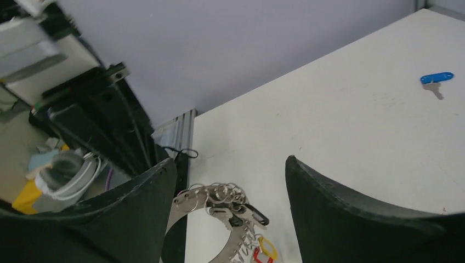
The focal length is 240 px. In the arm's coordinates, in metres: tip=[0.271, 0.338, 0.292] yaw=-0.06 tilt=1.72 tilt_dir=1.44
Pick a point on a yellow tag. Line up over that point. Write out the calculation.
Yellow tag: pixel (264, 241)
Where the gripper would land: below the image
Offset right in the image ≈ -0.077 m
Offset up in the image ≈ 0.076 m
Image right, in the arm's axes = (cos(yaw), sin(yaw)) = (cos(-0.06), sin(-0.06)) = (0.998, -0.060)
Image up, in the arm's axes = (-sin(yaw), cos(yaw)) = (0.060, 0.998)
Move = offset right · image right + offset up · image up = -0.077 · (0.998, -0.060) + 0.076 · (0.060, 0.998) = (-0.072, 0.080) m
Target = tip + move = (0.271, 0.338) + (-0.072, 0.080) = (0.199, 0.418) m
Distance to move = √((-0.072)² + 0.080²) = 0.108 m
Lined up to begin with (within 0.02 m)? 0.108 ≥ 0.02, so no
